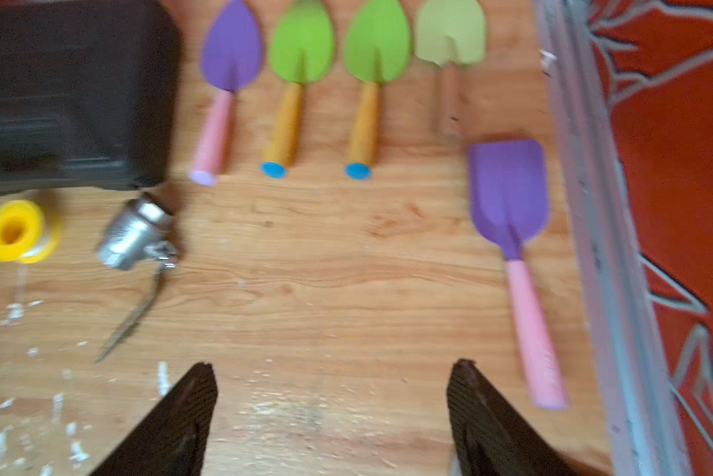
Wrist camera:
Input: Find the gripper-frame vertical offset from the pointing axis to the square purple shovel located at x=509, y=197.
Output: In the gripper's frame, the vertical correction needed to align with the square purple shovel located at x=509, y=197 is 1.9 in down.
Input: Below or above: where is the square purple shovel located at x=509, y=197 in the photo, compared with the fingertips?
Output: The square purple shovel located at x=509, y=197 appears above the fingertips in the photo.
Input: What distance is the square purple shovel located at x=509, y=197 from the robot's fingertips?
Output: The gap from the gripper tips to the square purple shovel located at x=509, y=197 is around 10.5 in.
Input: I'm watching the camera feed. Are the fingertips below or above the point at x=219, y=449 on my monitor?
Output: The fingertips appear above the point at x=219, y=449 in the shot.
